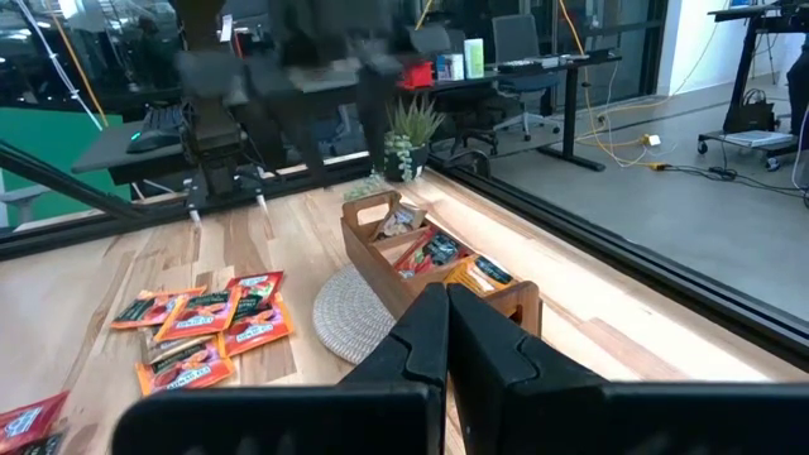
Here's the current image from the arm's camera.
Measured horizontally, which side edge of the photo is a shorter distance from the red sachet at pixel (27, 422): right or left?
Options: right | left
left
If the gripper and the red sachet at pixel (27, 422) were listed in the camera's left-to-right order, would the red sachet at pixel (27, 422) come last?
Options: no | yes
no
